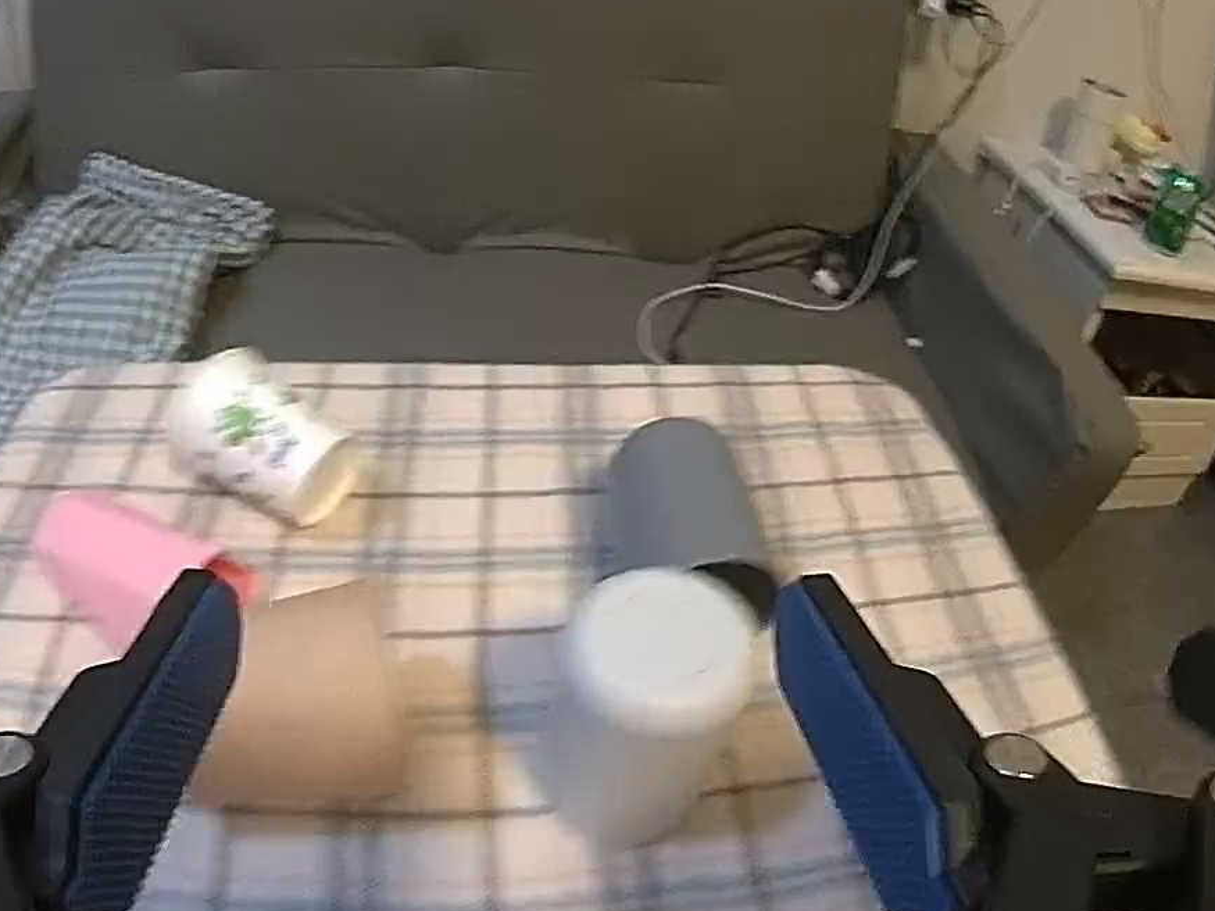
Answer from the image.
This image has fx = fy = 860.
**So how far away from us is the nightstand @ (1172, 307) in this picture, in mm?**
866 millimetres.

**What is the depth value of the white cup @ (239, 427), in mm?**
406 millimetres.

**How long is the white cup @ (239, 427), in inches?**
4.1 inches.

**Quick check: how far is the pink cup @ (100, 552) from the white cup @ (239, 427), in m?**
0.097 metres.

